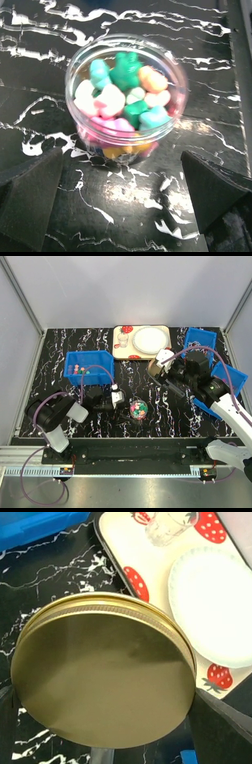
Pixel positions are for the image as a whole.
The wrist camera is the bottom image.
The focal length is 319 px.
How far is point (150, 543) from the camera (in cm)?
52.7
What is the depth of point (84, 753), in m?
0.398
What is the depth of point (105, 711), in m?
0.145
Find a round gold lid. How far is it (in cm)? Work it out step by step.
Pixel: (104, 669)
Edge pixels: (11, 670), (195, 670)
Apparent size = 195 - 11 = 184 px
Real size ~ 7.7 cm
Depth = focal length * real size / apparent size = 319 * 7.7 / 184 = 13.3 cm
